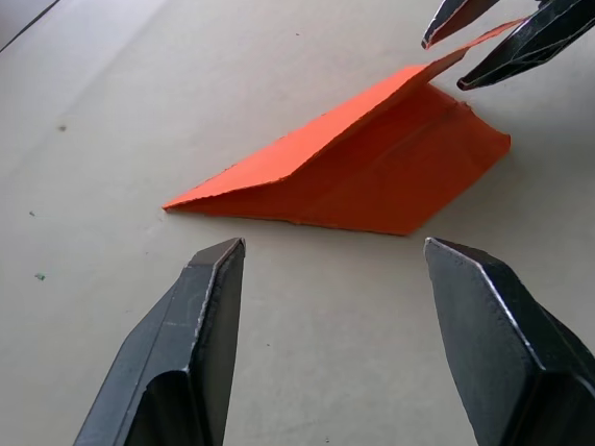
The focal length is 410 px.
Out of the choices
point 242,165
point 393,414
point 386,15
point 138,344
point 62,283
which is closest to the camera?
point 138,344

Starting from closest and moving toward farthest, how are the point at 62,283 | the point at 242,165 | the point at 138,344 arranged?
the point at 138,344, the point at 62,283, the point at 242,165

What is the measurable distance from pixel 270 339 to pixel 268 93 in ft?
0.415

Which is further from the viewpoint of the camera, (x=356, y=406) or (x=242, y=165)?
(x=242, y=165)

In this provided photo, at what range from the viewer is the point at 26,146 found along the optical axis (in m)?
0.191

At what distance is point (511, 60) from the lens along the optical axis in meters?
0.157

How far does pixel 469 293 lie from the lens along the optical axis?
76mm

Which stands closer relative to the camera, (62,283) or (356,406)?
(356,406)

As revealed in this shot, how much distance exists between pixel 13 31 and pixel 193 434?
0.867 feet

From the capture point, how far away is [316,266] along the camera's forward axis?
0.162 meters

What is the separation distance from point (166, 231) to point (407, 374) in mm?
108

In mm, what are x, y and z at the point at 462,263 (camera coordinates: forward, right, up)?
(79, 32, -8)

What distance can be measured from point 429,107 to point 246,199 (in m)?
0.102

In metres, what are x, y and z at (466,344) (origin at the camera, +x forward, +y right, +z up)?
(0.077, 0.032, -0.023)

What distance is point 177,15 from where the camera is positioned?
244 mm

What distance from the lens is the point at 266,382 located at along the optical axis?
13.9 cm

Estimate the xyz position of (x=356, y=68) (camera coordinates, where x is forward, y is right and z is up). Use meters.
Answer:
(0.223, 0.032, 0.084)

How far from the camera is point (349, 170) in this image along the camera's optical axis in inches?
7.20

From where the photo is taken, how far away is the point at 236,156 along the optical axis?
7.48 inches

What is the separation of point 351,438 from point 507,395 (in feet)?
0.269

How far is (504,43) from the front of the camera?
0.157 m

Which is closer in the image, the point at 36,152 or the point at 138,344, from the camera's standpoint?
the point at 138,344

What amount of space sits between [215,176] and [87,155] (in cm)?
6.1
